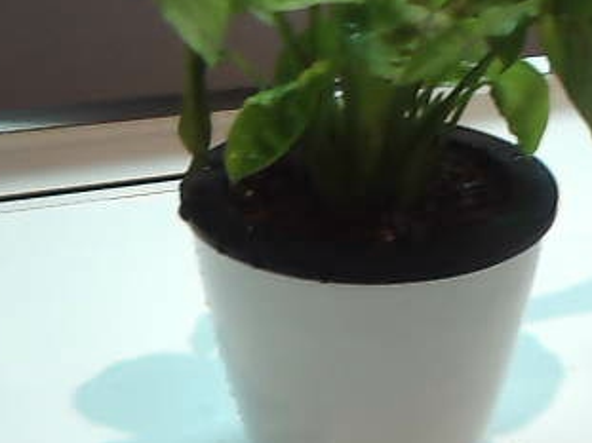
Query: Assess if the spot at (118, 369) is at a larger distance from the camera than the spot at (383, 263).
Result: Yes.
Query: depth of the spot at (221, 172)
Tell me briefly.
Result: Maybe 12.2 inches.
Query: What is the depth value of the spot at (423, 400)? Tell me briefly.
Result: Estimated at 11.2 inches.
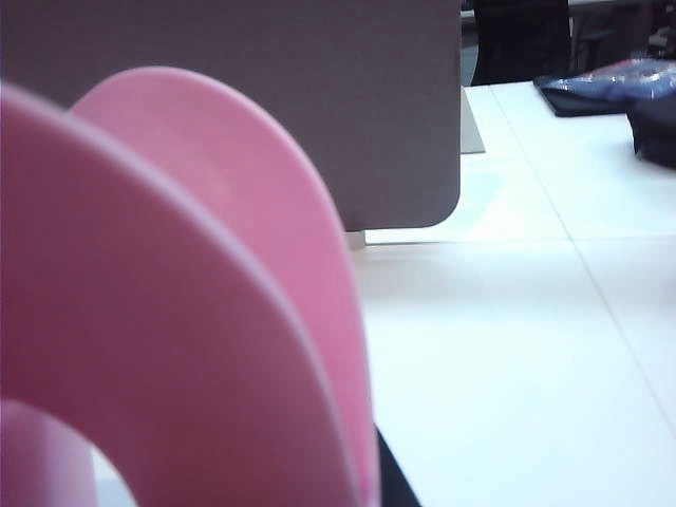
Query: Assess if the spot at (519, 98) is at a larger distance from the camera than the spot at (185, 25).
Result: Yes.
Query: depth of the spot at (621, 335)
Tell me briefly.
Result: Maybe 12.8 inches.
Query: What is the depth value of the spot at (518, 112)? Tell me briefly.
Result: Estimated at 33.9 inches.
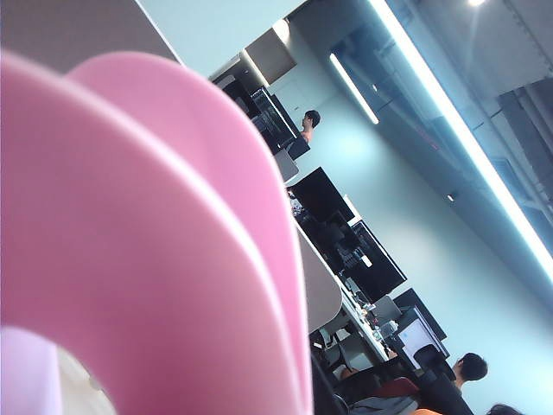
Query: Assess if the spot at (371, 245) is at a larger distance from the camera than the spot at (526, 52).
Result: Yes.
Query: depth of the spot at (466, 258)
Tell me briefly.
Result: Maybe 176.4 inches.
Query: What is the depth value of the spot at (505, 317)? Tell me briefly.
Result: Estimated at 166.5 inches.
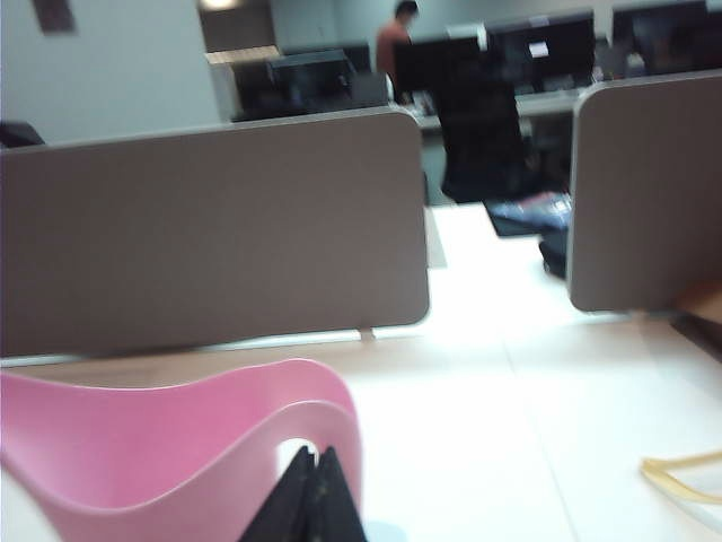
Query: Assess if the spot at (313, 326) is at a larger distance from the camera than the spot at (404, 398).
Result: Yes.
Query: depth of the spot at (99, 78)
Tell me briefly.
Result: Maybe 79.0 inches.
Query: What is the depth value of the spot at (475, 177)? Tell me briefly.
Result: Estimated at 118.8 inches.
